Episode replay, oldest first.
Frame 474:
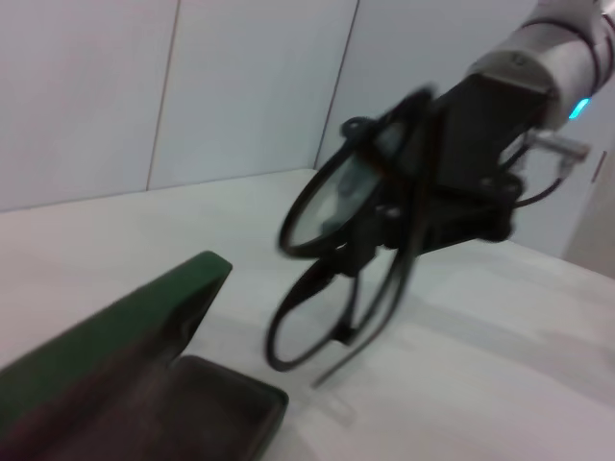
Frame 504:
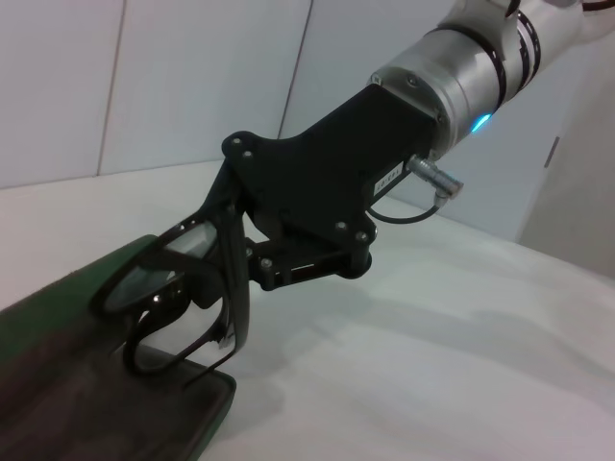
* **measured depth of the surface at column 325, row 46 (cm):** 86.5
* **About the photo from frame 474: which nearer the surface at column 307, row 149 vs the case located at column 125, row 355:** case located at column 125, row 355
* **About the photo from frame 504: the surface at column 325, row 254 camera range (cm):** 25.8
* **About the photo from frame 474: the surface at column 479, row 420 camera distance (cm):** 36.9
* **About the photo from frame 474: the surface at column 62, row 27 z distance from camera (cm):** 44.8
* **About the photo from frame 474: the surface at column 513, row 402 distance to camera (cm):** 39.9
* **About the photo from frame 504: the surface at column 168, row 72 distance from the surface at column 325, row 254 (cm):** 43.9
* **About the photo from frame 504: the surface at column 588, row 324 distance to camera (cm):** 58.6
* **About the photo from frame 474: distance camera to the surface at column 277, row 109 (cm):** 77.2
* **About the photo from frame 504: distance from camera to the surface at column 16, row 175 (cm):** 50.1
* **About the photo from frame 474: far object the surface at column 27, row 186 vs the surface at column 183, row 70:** surface at column 183, row 70
